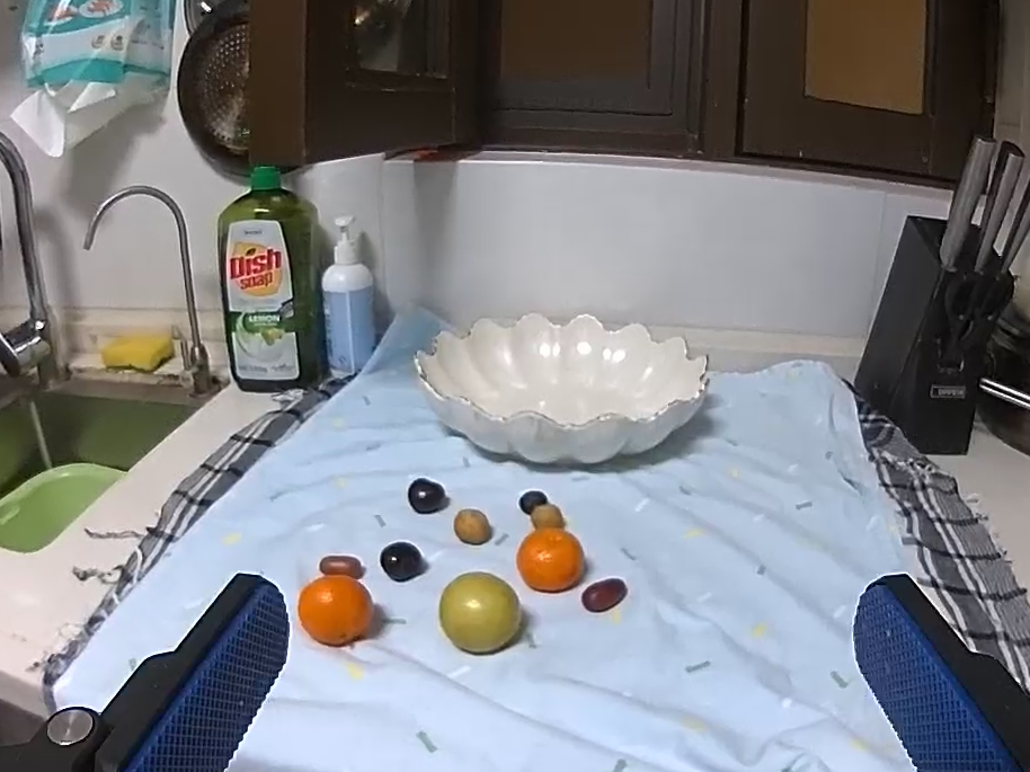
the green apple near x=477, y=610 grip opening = 4.9 cm
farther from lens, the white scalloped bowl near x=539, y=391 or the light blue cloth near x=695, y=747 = the white scalloped bowl
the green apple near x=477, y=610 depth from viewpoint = 38.2 cm
